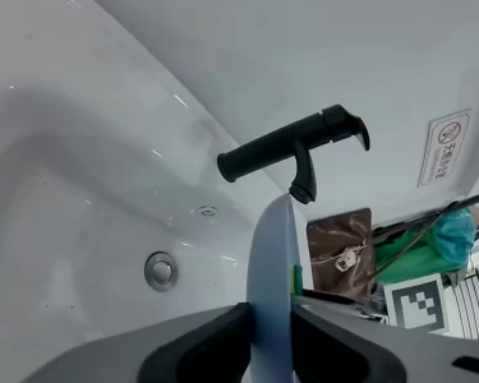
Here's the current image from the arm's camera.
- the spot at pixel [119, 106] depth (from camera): 6.9 in.
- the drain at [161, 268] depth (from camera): 11.0 in.
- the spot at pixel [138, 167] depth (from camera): 8.2 in.
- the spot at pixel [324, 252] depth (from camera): 21.6 in.
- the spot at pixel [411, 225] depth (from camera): 19.9 in.
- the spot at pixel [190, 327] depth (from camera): 2.8 in.
